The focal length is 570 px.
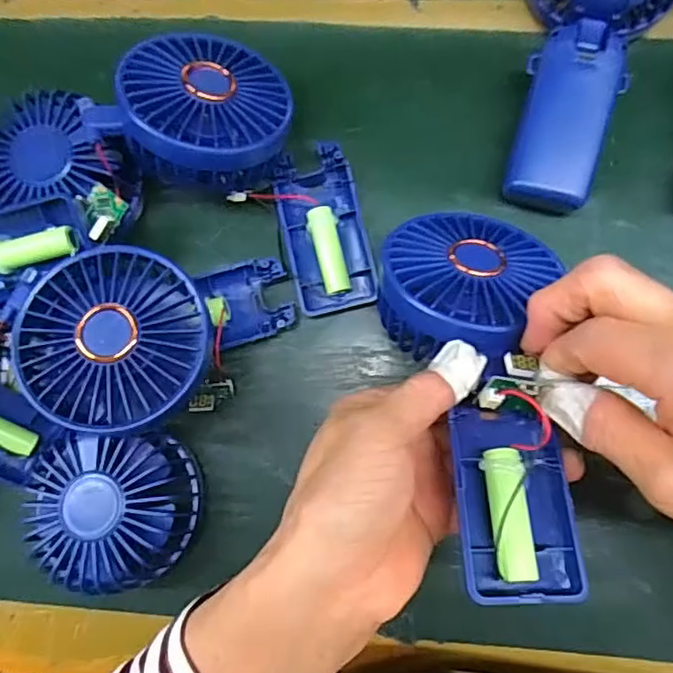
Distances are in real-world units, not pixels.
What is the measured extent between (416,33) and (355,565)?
29.3cm

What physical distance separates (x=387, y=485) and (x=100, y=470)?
0.162 metres

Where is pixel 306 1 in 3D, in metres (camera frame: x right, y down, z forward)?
(-0.018, -0.201, 0.341)

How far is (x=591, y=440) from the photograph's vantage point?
0.206m

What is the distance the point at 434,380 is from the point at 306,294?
12.0cm

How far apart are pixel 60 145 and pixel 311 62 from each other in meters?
0.148

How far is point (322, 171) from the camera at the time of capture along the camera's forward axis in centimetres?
32.1

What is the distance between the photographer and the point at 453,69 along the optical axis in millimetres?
327

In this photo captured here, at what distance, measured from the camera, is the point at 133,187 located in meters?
0.324

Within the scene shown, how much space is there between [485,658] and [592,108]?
287 mm

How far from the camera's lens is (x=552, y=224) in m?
0.321

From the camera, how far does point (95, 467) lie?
283mm

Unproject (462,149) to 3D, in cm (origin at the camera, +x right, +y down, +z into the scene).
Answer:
(7.3, -10.8, 32.7)

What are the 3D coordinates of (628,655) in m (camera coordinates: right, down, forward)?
(0.148, 0.162, 0.290)

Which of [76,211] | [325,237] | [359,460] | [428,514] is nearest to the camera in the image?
[359,460]

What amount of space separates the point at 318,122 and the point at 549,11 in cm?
13.9

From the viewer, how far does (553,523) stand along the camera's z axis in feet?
0.726

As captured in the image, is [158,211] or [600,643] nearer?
[600,643]

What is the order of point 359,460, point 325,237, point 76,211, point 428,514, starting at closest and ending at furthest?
point 359,460 < point 428,514 < point 76,211 < point 325,237

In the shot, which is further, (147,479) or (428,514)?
(147,479)

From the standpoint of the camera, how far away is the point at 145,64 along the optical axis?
28.6cm

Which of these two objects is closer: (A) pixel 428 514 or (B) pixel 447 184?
(A) pixel 428 514

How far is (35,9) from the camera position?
0.357m
